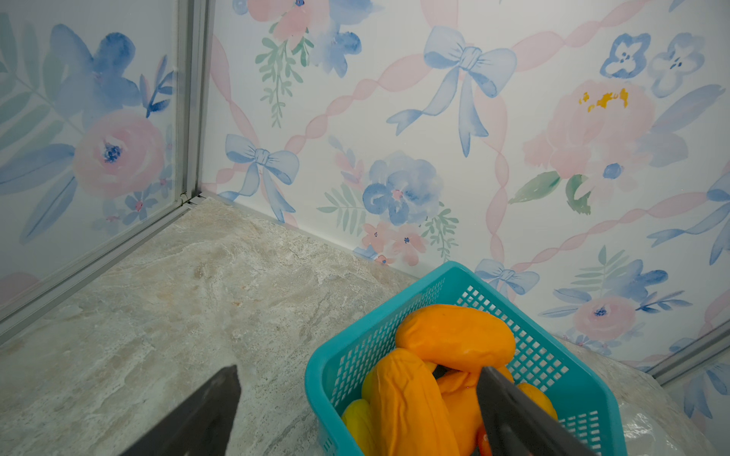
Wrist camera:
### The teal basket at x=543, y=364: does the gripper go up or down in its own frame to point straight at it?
down

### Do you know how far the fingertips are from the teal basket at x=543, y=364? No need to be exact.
42 centimetres

